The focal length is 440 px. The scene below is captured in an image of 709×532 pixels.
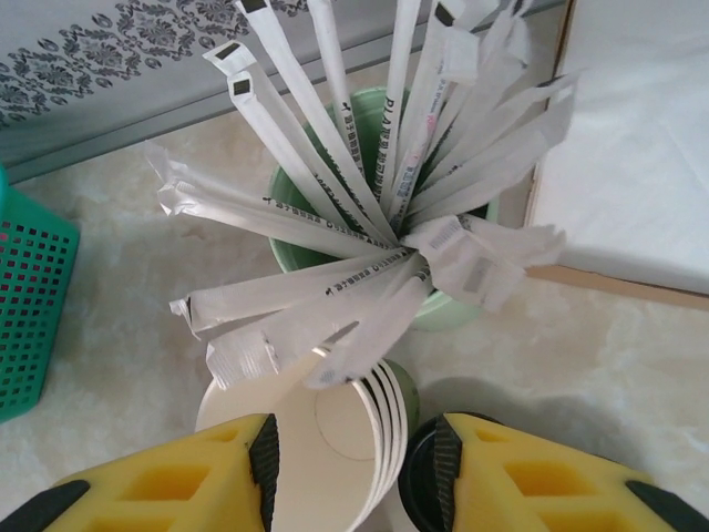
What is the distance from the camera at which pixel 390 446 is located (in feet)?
0.617

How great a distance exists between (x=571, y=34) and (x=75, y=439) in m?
0.538

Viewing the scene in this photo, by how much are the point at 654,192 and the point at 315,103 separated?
0.207 m

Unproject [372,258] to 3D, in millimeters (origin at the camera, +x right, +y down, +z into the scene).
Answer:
(9, -6, 219)

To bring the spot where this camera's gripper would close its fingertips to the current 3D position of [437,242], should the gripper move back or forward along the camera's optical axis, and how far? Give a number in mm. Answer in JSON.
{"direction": "forward", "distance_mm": 31}

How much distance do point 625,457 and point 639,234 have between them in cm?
14.2

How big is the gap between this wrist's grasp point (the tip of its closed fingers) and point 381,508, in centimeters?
26.3

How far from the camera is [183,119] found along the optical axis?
44.5 cm

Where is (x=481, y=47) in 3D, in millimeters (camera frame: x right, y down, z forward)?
(40, -71, 138)

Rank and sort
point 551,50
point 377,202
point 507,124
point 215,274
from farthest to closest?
1. point 215,274
2. point 551,50
3. point 377,202
4. point 507,124

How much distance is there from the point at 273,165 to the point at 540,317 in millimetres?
256

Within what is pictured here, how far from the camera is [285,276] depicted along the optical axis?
18.0 cm

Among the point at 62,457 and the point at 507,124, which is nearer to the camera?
the point at 507,124

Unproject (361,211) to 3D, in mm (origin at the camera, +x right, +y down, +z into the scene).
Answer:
(4, -32, 233)

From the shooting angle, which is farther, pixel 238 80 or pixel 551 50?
pixel 551 50

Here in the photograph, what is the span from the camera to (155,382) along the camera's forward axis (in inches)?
15.63

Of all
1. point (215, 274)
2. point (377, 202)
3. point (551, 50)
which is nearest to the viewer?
point (377, 202)

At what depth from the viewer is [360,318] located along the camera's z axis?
17.7 centimetres

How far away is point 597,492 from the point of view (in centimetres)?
6.0

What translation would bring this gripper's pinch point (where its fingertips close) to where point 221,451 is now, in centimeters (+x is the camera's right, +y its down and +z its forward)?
(-2.3, -0.5, -2.1)

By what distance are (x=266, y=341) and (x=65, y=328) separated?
40.8cm

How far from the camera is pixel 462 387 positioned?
12.30 inches

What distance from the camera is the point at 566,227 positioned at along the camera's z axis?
26.8 cm

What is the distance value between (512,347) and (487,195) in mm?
193

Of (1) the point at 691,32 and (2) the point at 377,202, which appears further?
(1) the point at 691,32

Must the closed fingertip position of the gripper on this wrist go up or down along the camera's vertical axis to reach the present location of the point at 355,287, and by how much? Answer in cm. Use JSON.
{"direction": "up", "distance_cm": 2.8}

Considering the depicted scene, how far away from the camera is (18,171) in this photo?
1.681 feet
